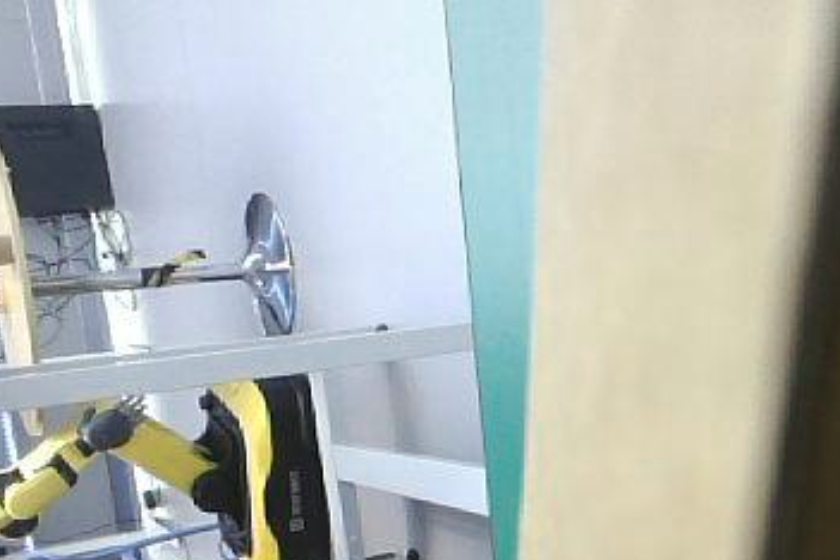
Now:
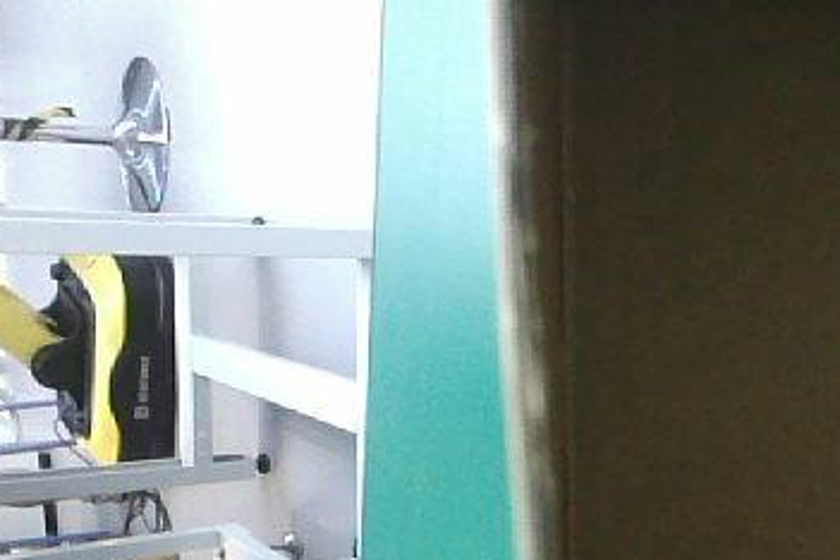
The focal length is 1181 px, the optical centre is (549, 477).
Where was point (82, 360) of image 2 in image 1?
[237, 482]
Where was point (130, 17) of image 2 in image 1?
[246, 158]
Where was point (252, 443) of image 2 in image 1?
[401, 541]
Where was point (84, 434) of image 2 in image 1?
[247, 552]
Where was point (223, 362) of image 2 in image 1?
[365, 466]
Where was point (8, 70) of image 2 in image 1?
[142, 224]
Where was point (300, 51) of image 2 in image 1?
[402, 163]
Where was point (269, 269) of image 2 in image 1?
[398, 372]
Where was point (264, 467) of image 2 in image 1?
out of view
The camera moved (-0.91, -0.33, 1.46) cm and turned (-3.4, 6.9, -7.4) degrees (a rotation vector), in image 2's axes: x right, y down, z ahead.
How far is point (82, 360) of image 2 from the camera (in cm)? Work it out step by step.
Match in image 1: (237, 482)
Lens distortion: small
Without the rotation = (237, 482) rotated by (3.4, -6.9, 7.4) degrees = (85, 359)
Parallax in x = 85 - 82 = 3 px, too small to triangulate
Estimated depth ≈ 334.7 cm
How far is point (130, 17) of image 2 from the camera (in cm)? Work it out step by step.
Match in image 1: (246, 158)
Lens distortion: small
Without the rotation = (246, 158) rotated by (3.4, -6.9, 7.4) degrees = (133, 20)
Parallax in x = 133 - 130 = 3 px, too small to triangulate
Estimated depth ≈ 332.8 cm
